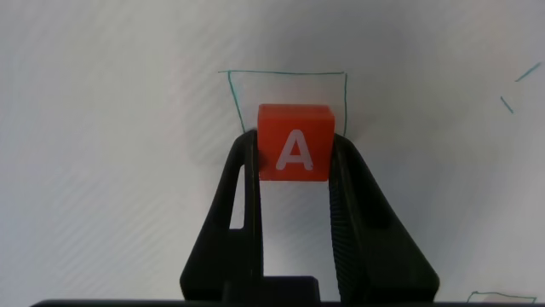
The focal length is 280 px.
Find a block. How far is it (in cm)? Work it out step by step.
Location: (295, 126)
Edges: (258, 142), (332, 143)
Span in the image = sqrt((332 - 258)^2 + (143 - 142)^2) = 74 px
True span: about 2.9 cm
Distance from the camera = focal length * true span / span in the image = 280 * 2.9 / 74 = 11.0 cm
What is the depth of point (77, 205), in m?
0.14
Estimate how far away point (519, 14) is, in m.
0.10
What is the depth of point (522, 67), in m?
0.11
